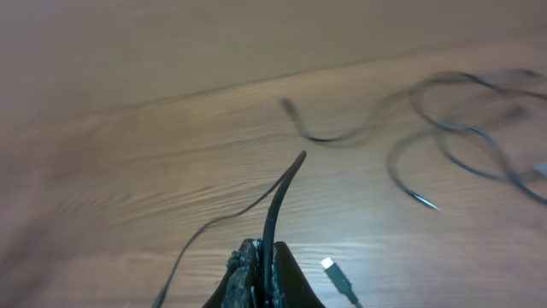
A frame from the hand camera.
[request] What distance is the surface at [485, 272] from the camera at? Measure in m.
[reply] 0.374 meters
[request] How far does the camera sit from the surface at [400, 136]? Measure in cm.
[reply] 50.1 centimeters
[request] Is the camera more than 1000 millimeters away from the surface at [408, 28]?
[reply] no
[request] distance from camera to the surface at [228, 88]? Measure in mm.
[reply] 668 millimeters
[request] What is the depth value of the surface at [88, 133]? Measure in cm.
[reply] 71.3 centimeters
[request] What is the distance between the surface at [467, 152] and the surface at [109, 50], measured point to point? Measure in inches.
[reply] 28.0 inches
